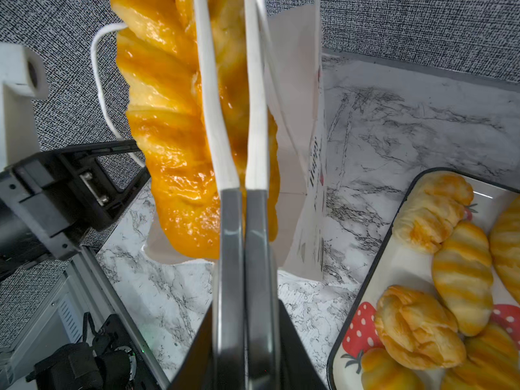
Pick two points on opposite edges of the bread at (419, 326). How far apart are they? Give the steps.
True size ≈ 8.9 cm
Edges: (380, 339), (453, 316)
Size in the image = √((453 - 380)² + (339 - 316)²) = 77 px
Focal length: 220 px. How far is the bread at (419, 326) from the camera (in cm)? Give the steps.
Distance from the camera = focal length × true size / size in the image = 220 × 8.9 / 77 = 25.4 cm
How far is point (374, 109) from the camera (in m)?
0.426
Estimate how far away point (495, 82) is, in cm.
37.3
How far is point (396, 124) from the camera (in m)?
0.401
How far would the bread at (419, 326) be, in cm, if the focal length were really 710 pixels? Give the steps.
Distance from the camera = focal length × true size / size in the image = 710 × 8.9 / 77 = 82.1 cm
